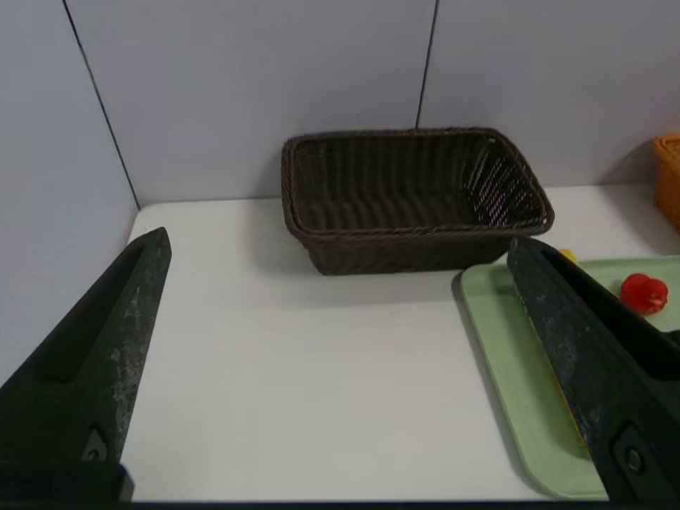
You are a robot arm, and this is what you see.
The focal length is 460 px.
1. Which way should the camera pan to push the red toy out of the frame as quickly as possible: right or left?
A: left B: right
A
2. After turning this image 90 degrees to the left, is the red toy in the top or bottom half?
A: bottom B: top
B
